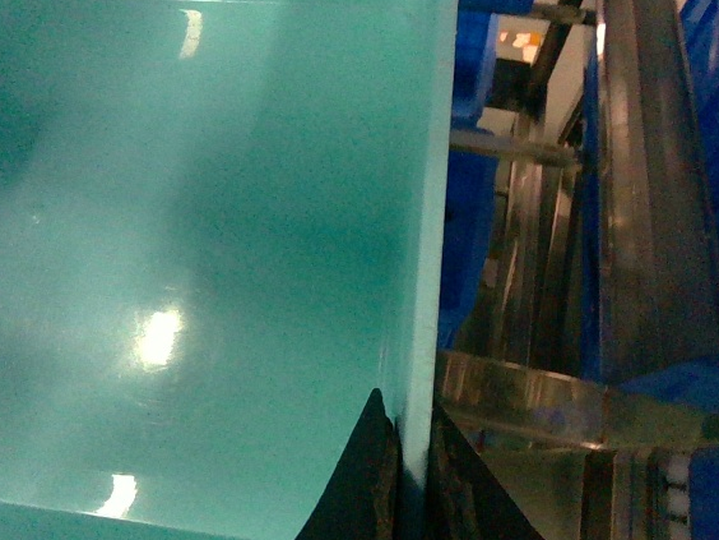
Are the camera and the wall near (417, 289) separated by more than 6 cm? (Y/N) Y
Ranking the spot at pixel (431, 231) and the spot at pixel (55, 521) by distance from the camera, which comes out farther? The spot at pixel (55, 521) is more distant.
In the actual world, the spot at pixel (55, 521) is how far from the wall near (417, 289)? Straight line: 15.3 cm.
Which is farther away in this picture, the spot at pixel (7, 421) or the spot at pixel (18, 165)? Looks like the spot at pixel (18, 165).
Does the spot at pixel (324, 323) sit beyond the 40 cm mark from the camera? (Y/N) N
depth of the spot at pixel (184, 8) 23.2 cm, roughly.
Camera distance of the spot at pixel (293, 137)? Roughly 21.0 cm.
